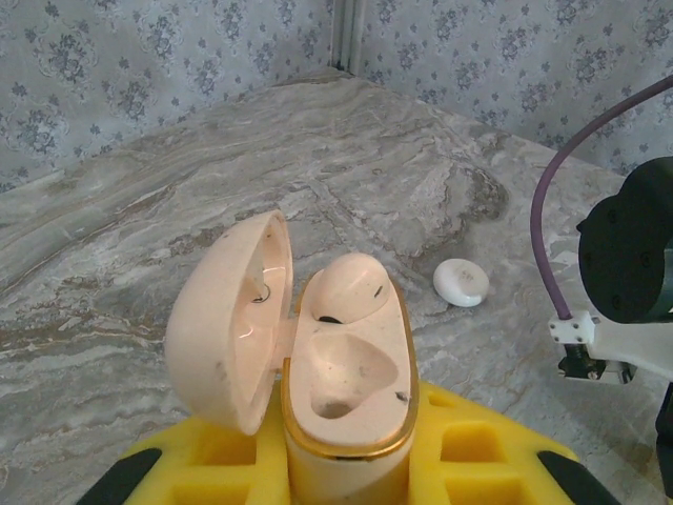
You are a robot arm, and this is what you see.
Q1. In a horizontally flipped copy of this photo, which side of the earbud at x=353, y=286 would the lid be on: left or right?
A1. Right.

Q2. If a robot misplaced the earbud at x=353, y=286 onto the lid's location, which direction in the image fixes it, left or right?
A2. Right.

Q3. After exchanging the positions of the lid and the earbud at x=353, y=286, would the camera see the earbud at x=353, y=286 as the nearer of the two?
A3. Yes.

